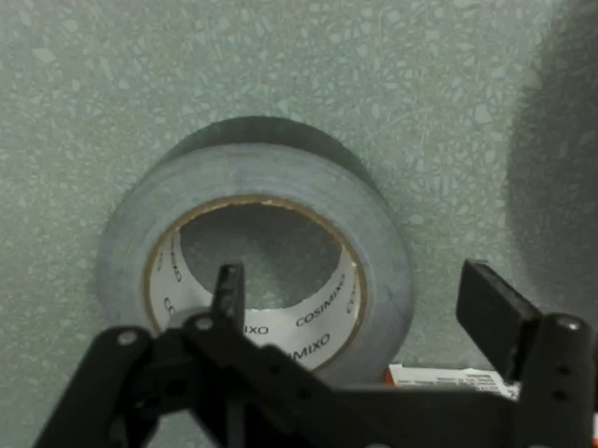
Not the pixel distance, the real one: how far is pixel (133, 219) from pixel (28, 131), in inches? About 3.3 inches, straight-line.
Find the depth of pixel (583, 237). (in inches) I'd estimate 8.6 inches.
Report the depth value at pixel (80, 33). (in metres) Close to 0.177 metres.
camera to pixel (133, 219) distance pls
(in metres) Its depth is about 0.151 metres.
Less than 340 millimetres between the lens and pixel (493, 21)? Yep
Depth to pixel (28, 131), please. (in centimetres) I'd say 19.2 centimetres.
